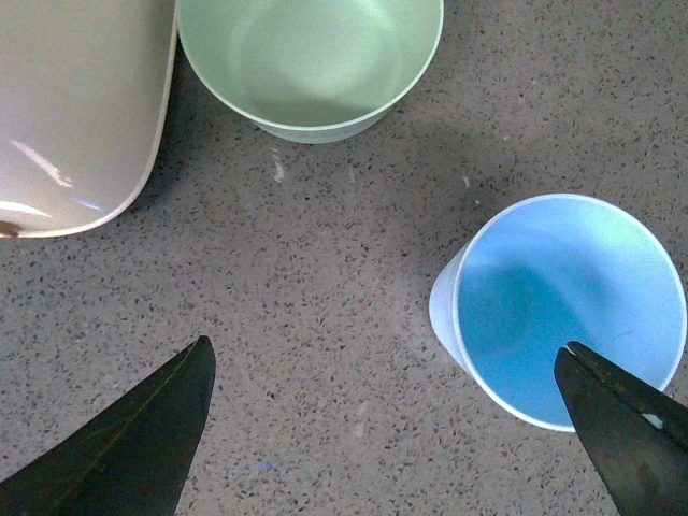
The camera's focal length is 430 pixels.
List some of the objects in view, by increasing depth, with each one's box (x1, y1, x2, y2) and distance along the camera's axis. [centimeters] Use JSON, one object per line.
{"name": "blue cup", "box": [430, 194, 687, 431], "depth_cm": 14.1}
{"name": "green cup", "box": [178, 0, 444, 143], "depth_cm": 22.5}

